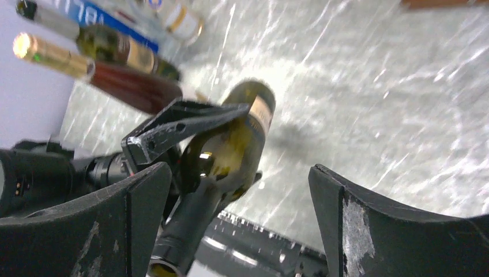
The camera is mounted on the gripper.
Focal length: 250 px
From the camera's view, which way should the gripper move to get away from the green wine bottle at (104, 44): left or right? right
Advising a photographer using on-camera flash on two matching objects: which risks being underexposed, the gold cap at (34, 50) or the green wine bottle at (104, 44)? the green wine bottle
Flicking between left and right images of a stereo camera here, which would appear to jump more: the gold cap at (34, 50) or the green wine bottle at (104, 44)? the gold cap
